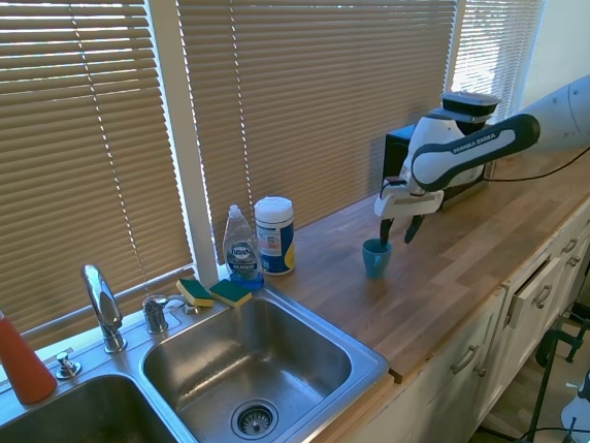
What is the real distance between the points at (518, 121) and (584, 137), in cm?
10.8
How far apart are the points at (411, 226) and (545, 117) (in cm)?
45.9
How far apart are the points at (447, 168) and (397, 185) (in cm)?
18.2
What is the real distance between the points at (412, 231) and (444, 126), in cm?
30.5
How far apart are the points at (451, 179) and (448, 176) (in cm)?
1.1
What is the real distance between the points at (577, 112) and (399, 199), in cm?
41.0
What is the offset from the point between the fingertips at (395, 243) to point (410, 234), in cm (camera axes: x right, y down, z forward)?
4.0, -2.2, 0.4
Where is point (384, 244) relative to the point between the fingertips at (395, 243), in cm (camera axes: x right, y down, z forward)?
-3.7, 0.3, -3.5
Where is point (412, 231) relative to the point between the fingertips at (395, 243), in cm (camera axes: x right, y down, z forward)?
4.3, -3.0, -0.4
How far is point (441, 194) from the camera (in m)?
1.065
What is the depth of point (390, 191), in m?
0.988
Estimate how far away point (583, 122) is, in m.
0.678
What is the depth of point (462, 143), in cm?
79.4
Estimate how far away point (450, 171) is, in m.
0.821
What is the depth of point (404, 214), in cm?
104.6
